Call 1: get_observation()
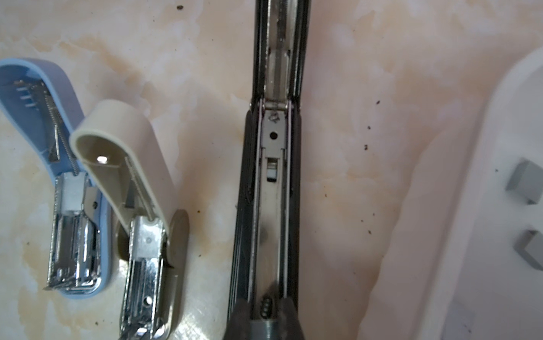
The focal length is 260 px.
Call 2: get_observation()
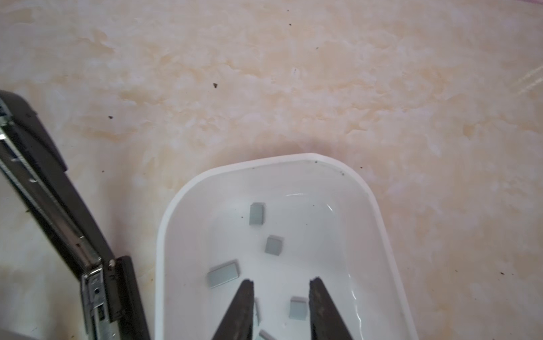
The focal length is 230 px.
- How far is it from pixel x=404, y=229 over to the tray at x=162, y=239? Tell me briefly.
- 22.3 cm
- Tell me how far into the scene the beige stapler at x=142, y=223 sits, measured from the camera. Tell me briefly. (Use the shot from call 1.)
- Depth: 12.1 cm.
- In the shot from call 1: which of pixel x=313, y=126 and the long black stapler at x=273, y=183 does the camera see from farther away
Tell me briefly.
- Pixel x=313, y=126, by depth.
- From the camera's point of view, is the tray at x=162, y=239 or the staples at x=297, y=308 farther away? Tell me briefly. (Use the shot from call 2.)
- The staples sits farther back.
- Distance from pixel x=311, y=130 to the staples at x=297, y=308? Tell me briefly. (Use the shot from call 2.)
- I get 17.0 cm.
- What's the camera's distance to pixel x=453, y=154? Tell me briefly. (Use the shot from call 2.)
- 25.3 cm, roughly.
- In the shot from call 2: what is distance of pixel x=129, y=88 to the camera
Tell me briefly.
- Approximately 27.7 cm.
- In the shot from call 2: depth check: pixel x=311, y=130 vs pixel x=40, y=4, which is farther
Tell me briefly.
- Pixel x=40, y=4 sits farther back.
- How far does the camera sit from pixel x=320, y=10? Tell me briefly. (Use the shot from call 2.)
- About 31.9 cm from the camera.
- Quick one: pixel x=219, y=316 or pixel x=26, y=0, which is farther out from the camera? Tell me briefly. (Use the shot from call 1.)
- Pixel x=26, y=0 is more distant.
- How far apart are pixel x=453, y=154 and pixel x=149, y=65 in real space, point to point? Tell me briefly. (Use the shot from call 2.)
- Close to 38.3 cm.
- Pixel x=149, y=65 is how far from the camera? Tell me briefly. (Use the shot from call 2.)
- 28.7 cm or so.
